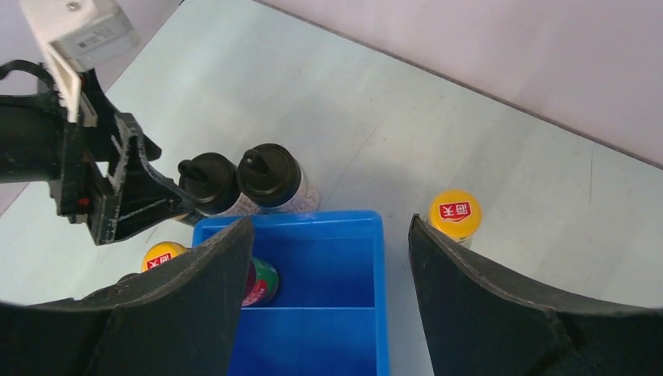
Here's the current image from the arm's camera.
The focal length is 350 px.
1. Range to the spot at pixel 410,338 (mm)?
It's about 374 millimeters away.
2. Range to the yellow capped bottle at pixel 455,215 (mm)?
It's about 221 millimeters away.
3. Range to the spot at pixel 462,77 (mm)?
It's about 456 millimeters away.
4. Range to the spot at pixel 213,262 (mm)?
It's about 98 millimeters away.
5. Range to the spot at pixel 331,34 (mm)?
It's about 526 millimeters away.
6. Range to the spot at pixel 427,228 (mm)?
It's about 126 millimeters away.
